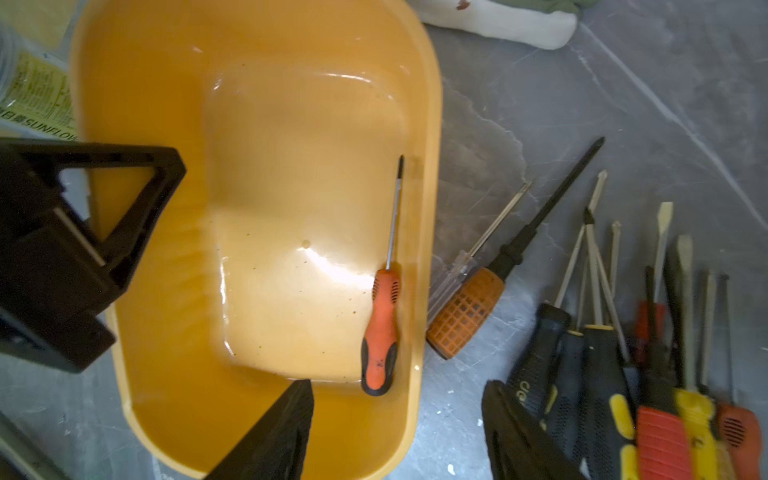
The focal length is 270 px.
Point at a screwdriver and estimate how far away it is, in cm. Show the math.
Pixel: (465, 312)
Edges: (435, 350), (604, 138)
Size in pixels = sqrt((604 - 435)**2 + (350 - 138)**2) = 271 px
Real size ~ 18.5 cm
Depth = focal length * real size / size in pixels = 270 * 18.5 / 271 = 18.4 cm
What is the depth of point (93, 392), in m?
0.26
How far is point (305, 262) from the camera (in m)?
0.20
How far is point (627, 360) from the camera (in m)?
0.16
